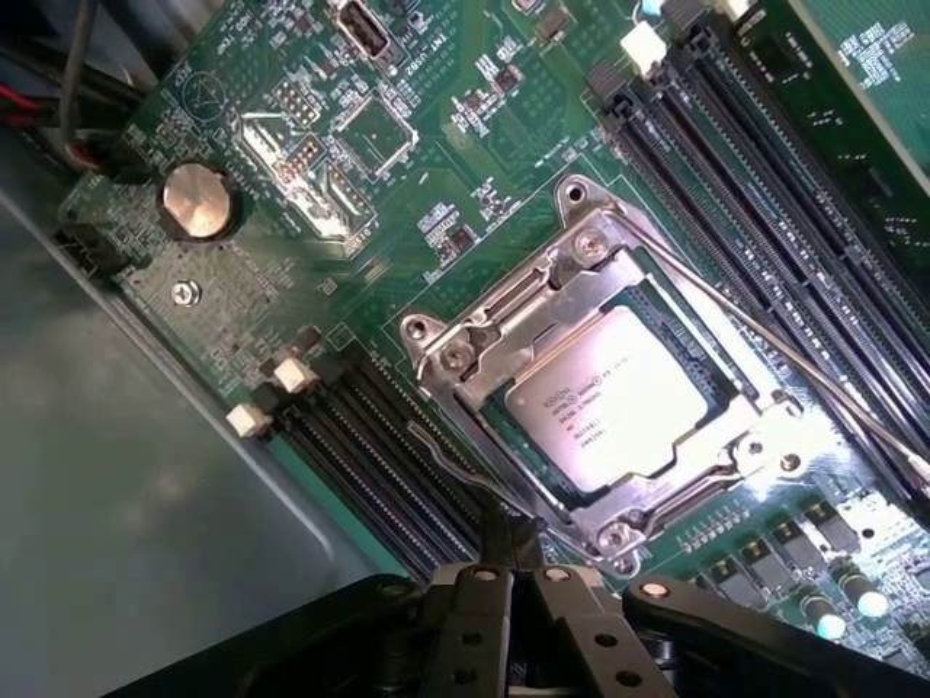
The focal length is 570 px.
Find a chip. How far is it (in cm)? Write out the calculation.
Pixel: (621, 402)
Edges: (549, 456), (674, 356)
Apparent size = √((674 - 549)² + (456 - 356)²) = 160 px
Actual size ≈ 4.3 cm
Distance = focal length × actual size / apparent size = 570 × 4.3 / 160 = 15.3 cm
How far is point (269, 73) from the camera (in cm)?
15.1
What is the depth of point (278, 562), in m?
0.178
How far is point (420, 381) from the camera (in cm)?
16.4
